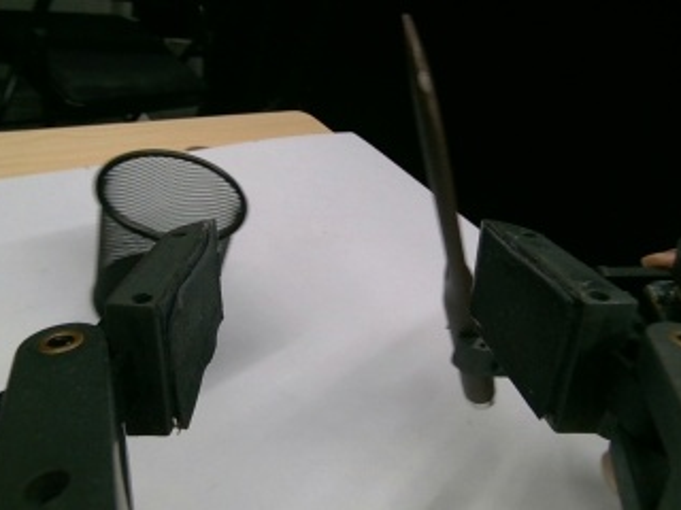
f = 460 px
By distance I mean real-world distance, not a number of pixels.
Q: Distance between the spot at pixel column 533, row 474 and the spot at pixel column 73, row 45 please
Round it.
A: 47in
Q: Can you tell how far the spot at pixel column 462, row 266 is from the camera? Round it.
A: 8in
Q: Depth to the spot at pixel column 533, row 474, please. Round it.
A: 14in
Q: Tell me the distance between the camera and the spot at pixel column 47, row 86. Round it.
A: 36in
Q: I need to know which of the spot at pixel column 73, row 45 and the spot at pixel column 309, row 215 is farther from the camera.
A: the spot at pixel column 73, row 45
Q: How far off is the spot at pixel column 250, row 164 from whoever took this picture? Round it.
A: 20in
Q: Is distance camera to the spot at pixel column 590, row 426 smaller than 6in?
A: yes
